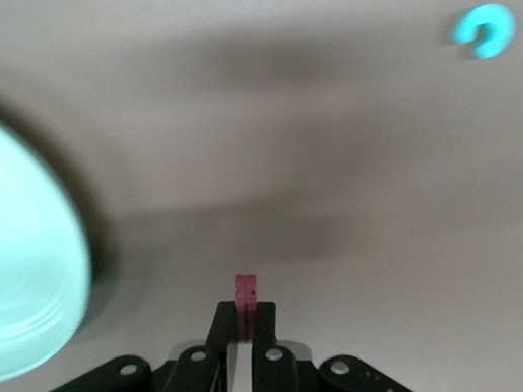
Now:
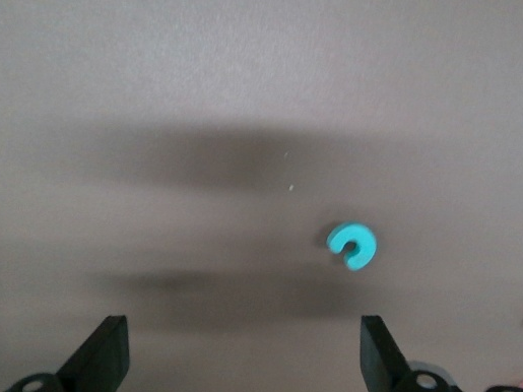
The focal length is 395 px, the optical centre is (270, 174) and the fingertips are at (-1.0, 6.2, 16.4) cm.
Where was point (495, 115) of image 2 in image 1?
out of view
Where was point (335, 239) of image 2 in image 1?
[462, 28]
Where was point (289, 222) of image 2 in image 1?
[406, 25]
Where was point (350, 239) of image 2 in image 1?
[481, 23]
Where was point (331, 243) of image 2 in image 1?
[458, 34]
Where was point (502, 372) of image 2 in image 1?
out of view
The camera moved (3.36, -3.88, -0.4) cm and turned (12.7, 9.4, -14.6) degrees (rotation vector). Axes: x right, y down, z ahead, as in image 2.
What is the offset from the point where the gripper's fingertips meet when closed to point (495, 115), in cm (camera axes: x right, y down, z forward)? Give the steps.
Match in image 1: out of view, so can't triangulate
Depth ≈ 20.9 cm
Right of the camera = (x - centre x) * depth / focal length = (495 - 270) * 20.9 / 395 = 11.9 cm
Down from the camera = (y - centre y) * depth / focal length = (115 - 174) * 20.9 / 395 = -3.1 cm
From the fingertips = (right, down, depth) - fingertips = (11.9, -3.1, 20.9) - (-1.0, 6.2, 16.4) = (12.9, -9.3, 4.5) cm
Between the fingers? no
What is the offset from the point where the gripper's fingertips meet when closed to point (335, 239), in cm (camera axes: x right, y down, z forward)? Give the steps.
Match in image 1: (462, 28)
Lens distortion: small
Corrected for the turn = (462, 28) rotated by (-12.7, -9.4, 14.6) degrees = (398, 166)
Disparity in y = 166 - 239 = -73 px
Pixels from centre = 166 - 174 = -8 px
Depth = (focal length * move down - pixels from centre * move ahead) / disparity = (395 * (-3.88) - (-8) * (-0.4)) / (-73) = (-1532.6 - 3.2) / (-73) = -1535.8 / (-73) = 21.0 cm
Right of the camera = (x - centre x) * depth / focal length = (335 - 270) * 21.0 / 395 = 3.5 cm
Down from the camera = (y - centre y) * depth / focal length = (239 - 174) * 21.0 / 395 = 3.5 cm
From the fingertips = (right, down, depth) - fingertips = (3.5, 3.5, 21.0) - (-1.0, 6.2, 16.4) = (4.5, -2.7, 4.6) cm
Between the fingers? no
